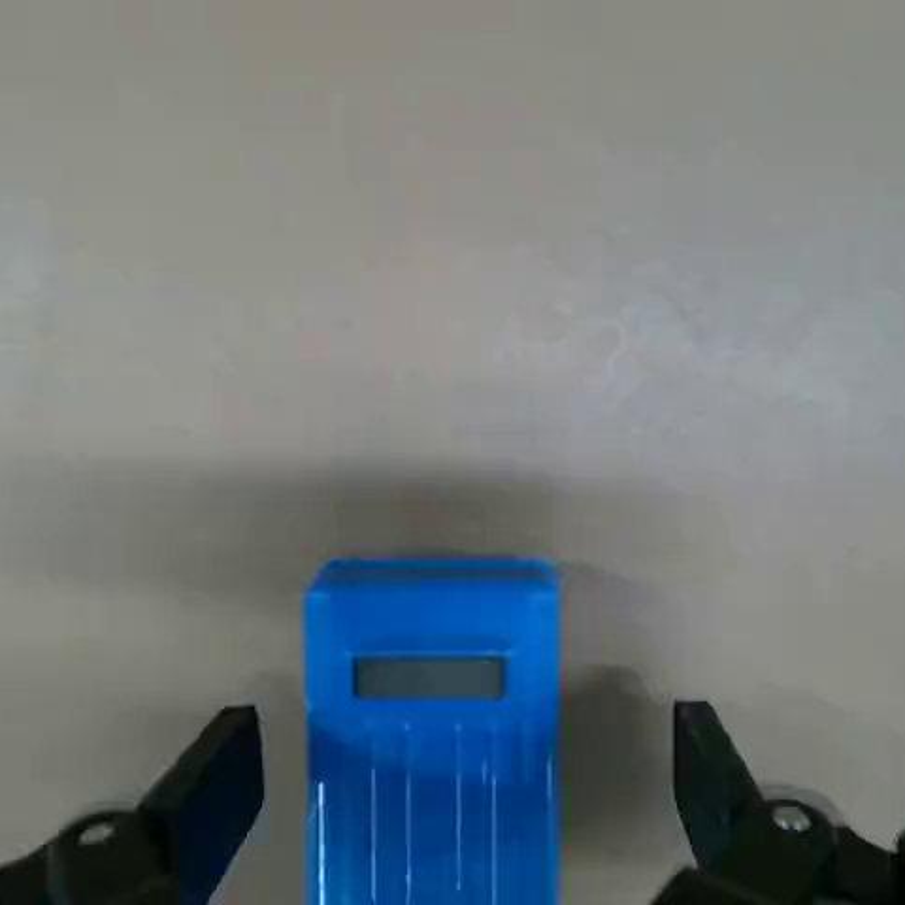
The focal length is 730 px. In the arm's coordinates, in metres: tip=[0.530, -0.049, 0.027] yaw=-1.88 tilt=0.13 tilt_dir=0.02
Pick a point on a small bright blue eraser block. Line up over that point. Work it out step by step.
Small bright blue eraser block: at (434, 702)
Spot straight below the gripper: (473, 711)
Error right in the image ≈ -0.007 m
Error up in the image ≈ 0.005 m
Image right, in the arm's axes = (cos(yaw), sin(yaw)) = (cos(-1.88), sin(-1.88)) = (-0.304, -0.953)
Image up, in the arm's axes = (-sin(yaw), cos(yaw)) = (0.953, -0.304)
Move = error right · image right + error up · image up = -0.007 · (-0.304, -0.953) + 0.005 · (0.953, -0.304) = (0.007, 0.005) m
Goal = tip + move = (0.530, -0.049) + (0.007, 0.005) = (0.537, -0.044) m
Length of the move = √(0.007² + 0.005²) = 0.009 m
Lined up before moving (within 0.02 m)? 0.009 < 0.02, so yes
